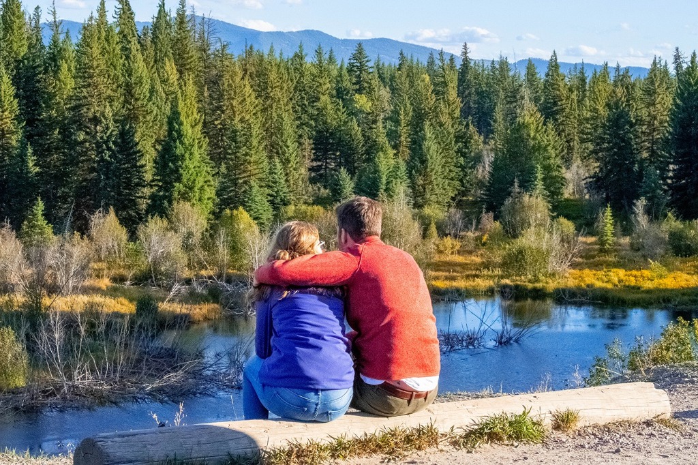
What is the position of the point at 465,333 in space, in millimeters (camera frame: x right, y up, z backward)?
(3735, -3253, -25266)

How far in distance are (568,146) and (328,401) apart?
203 feet

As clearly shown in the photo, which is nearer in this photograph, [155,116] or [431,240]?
[431,240]

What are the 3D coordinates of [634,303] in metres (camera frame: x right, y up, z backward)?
(11.75, -2.93, -32.31)

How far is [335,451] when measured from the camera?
495 cm

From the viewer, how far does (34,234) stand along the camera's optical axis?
38938 mm

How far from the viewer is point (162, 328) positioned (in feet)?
90.5

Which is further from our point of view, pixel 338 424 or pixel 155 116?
pixel 155 116

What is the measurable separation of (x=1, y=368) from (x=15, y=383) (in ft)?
1.66

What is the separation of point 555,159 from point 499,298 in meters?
20.6

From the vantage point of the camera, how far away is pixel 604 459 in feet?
17.3

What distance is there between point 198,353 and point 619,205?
34.9m

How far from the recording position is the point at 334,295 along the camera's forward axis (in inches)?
187

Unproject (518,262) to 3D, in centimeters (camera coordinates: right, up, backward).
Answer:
(778, -136, -3612)

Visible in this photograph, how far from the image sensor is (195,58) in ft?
205

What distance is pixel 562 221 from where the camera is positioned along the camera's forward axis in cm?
4322

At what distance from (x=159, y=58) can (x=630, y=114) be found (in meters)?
36.0

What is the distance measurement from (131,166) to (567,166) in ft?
114

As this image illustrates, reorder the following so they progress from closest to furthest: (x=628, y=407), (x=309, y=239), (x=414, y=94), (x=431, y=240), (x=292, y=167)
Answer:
(x=309, y=239)
(x=628, y=407)
(x=431, y=240)
(x=292, y=167)
(x=414, y=94)

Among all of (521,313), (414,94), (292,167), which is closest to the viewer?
(521,313)

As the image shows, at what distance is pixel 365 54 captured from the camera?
73062mm

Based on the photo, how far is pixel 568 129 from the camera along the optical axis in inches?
2486

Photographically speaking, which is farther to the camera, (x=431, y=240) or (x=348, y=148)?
(x=348, y=148)
